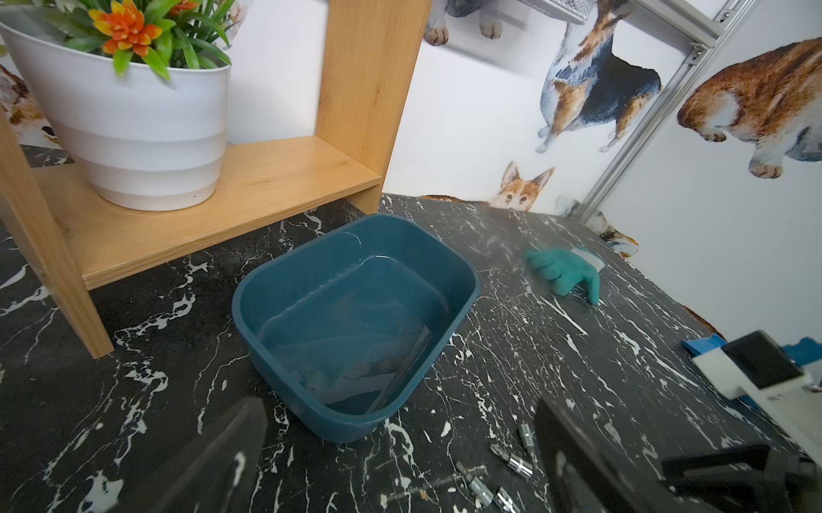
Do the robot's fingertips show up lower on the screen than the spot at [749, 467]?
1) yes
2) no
2) no
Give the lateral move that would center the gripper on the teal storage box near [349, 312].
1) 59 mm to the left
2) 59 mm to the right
1) 59 mm to the left
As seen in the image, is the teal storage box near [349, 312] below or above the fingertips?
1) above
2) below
1) above
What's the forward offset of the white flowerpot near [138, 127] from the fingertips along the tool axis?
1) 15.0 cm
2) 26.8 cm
1) 15.0 cm
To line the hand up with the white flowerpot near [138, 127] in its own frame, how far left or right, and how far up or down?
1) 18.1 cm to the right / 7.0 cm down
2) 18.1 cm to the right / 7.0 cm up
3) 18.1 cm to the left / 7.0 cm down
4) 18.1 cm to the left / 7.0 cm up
4) 18.1 cm to the left / 7.0 cm up
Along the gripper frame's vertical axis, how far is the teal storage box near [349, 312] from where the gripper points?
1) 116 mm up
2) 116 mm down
2) 116 mm down
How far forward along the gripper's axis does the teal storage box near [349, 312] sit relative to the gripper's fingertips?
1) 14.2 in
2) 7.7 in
2) 7.7 in
